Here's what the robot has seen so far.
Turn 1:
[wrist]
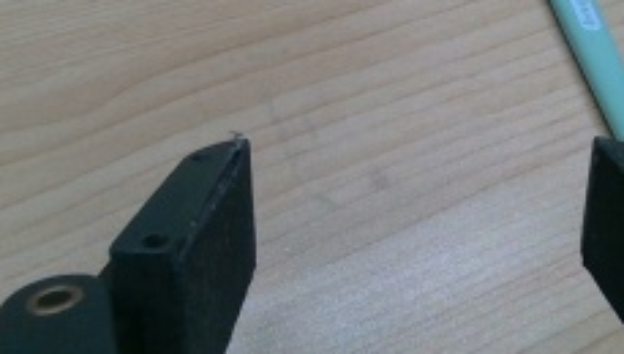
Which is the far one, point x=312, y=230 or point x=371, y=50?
point x=371, y=50
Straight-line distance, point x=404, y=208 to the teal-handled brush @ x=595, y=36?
approx. 8.7 cm
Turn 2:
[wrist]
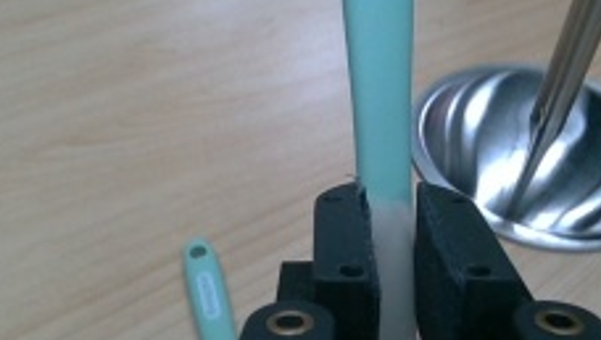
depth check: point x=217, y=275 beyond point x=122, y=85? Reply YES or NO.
NO
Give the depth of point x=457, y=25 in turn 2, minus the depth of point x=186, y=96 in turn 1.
21.9 cm
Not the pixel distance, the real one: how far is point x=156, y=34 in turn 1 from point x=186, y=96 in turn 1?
approx. 2.7 cm
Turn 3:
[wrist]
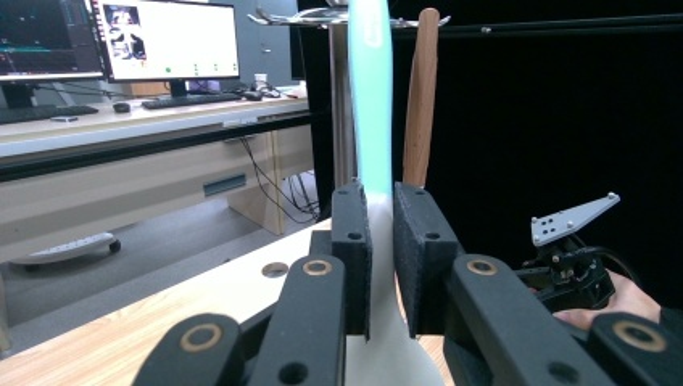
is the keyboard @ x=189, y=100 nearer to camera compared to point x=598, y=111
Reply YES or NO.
NO
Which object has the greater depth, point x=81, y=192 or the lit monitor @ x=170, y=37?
the lit monitor @ x=170, y=37
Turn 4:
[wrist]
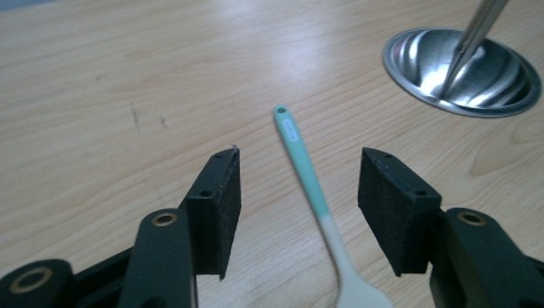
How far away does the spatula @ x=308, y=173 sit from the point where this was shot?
approx. 20.0 cm
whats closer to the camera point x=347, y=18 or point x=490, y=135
point x=490, y=135
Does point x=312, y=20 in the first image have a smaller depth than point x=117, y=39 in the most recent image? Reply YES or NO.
YES
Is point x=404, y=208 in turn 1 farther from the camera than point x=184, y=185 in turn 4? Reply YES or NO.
NO
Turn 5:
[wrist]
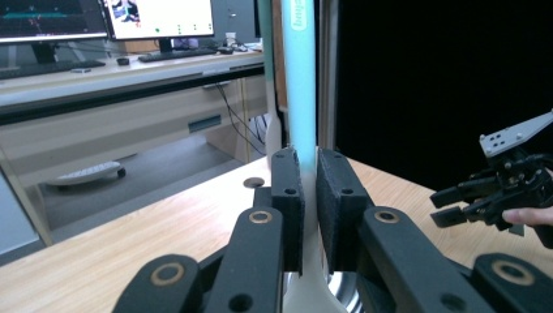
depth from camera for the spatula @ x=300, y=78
approx. 9.8 cm
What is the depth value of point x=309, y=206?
approx. 10.8 cm
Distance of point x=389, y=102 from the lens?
approx. 121.2 cm
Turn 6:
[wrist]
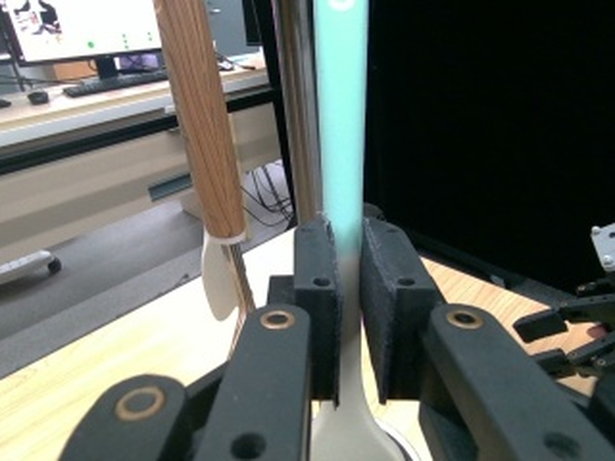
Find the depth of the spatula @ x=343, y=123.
approx. 9.4 cm
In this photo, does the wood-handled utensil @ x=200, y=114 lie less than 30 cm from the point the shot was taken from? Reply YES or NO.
YES
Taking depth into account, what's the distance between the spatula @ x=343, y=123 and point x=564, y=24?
approx. 112.7 cm
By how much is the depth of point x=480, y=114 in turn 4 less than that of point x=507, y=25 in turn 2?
16.0 cm
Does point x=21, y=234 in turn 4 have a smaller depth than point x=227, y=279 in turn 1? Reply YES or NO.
NO
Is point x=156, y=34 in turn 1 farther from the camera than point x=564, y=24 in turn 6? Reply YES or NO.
NO
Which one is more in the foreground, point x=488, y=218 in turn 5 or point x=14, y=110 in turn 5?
point x=488, y=218 in turn 5
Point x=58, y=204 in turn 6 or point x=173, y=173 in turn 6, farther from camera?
point x=173, y=173 in turn 6
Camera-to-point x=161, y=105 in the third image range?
approx. 156.3 cm
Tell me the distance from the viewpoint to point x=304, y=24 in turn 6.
approx. 17.7 cm
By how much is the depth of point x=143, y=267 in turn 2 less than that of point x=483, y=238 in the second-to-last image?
20.6 cm
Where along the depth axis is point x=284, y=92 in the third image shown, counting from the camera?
approx. 196.9 cm
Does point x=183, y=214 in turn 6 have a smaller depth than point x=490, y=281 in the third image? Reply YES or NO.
NO
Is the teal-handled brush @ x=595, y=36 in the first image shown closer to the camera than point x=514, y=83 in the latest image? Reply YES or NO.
YES
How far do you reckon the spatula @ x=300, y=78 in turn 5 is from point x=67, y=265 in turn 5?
approx. 53.9 cm
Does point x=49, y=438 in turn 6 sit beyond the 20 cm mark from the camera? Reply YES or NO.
YES
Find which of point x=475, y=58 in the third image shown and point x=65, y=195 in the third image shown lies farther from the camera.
point x=65, y=195 in the third image shown
